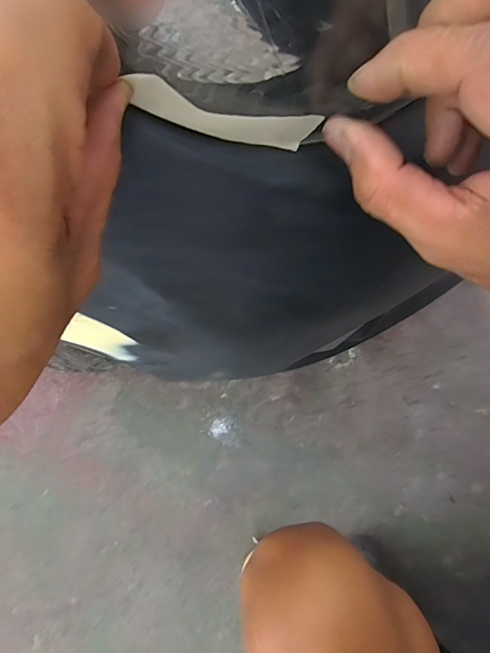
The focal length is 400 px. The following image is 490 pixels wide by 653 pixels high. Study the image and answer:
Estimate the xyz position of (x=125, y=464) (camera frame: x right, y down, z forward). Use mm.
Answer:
(-205, 237, 692)

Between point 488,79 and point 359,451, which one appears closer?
point 488,79

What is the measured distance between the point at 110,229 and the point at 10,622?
2.403 ft

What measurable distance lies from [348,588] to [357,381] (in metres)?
0.48

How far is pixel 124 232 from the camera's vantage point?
192 mm

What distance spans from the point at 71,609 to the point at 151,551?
0.488 ft

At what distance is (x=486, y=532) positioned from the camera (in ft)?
2.16

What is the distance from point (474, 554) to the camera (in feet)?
2.13

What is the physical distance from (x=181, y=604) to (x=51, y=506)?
264 mm

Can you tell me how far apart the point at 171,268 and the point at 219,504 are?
560 millimetres

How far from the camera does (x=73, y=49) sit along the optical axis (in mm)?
82

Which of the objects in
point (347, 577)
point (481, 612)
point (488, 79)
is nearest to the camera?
point (488, 79)

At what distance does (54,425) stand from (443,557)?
69.0 centimetres

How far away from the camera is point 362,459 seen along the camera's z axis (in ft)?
2.26

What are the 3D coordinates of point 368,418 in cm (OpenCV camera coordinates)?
(21.8, 16.3, 71.2)

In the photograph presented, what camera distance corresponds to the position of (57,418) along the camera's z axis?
725 millimetres

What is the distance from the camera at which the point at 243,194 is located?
0.18 metres

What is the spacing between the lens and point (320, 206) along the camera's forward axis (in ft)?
0.61

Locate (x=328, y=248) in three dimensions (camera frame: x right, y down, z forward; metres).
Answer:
(0.044, -0.041, 0.213)

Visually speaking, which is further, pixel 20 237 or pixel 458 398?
pixel 458 398

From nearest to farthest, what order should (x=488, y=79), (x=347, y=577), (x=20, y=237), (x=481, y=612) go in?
1. (x=20, y=237)
2. (x=488, y=79)
3. (x=347, y=577)
4. (x=481, y=612)

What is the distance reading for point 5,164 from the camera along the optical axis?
0.225ft
